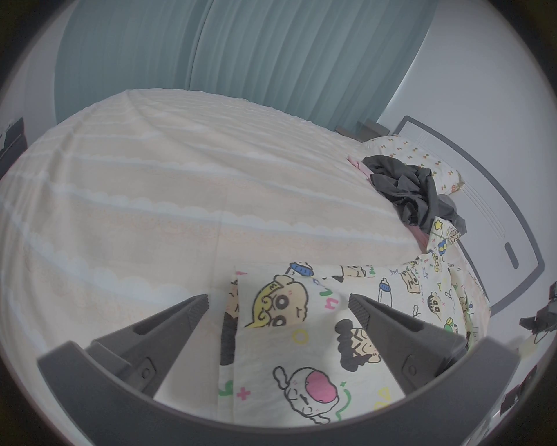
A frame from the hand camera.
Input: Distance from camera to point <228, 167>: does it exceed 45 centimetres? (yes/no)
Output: no
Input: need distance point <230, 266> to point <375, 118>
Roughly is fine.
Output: approx. 184 centimetres
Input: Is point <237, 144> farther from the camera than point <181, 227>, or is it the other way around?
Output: point <237, 144>
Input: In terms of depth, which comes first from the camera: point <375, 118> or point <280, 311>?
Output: point <280, 311>
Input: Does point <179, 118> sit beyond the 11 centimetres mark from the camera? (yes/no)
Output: yes
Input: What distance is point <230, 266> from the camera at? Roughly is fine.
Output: approx. 11 centimetres
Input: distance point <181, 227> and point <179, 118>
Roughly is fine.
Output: approx. 32 centimetres
